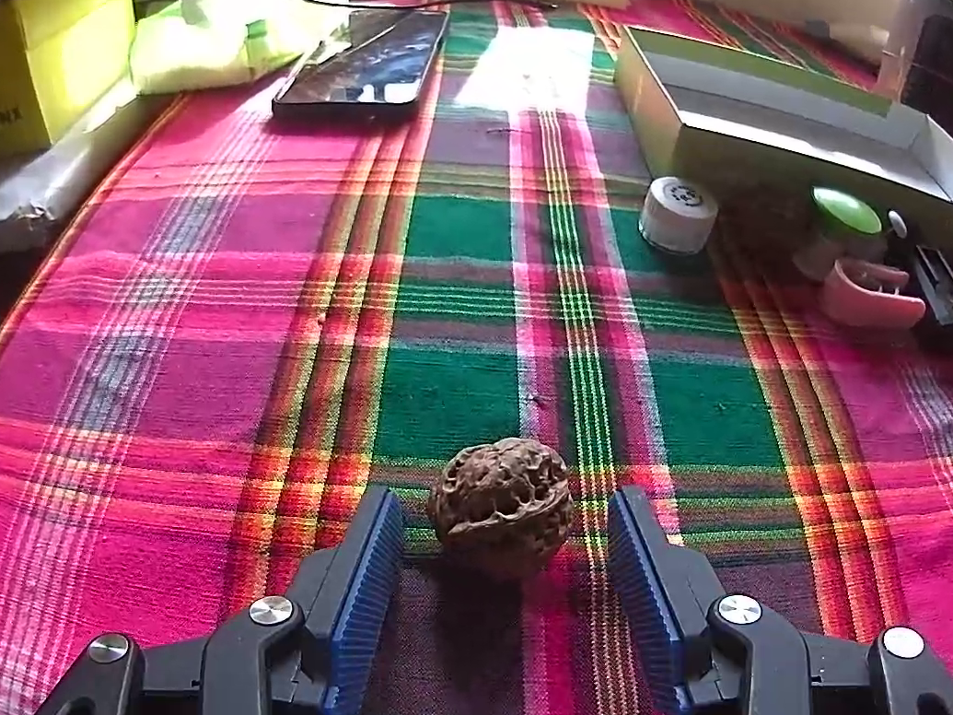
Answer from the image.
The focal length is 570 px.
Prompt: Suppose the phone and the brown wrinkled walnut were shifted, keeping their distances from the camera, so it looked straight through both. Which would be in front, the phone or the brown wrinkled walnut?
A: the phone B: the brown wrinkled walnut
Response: B

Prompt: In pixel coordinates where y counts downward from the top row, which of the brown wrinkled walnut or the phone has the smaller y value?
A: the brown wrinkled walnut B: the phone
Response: B

